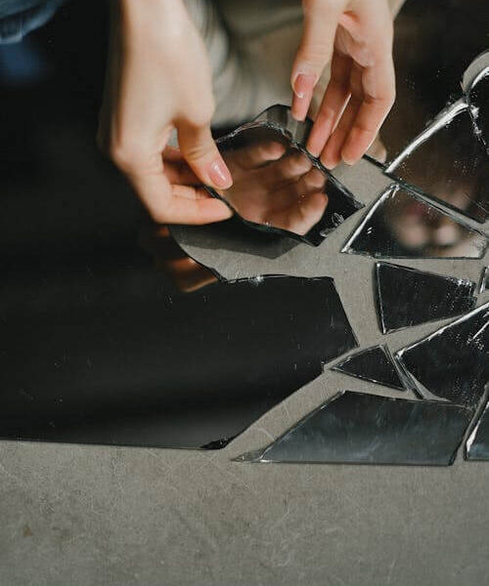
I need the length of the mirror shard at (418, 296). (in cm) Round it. 6
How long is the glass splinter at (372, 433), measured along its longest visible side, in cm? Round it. 13
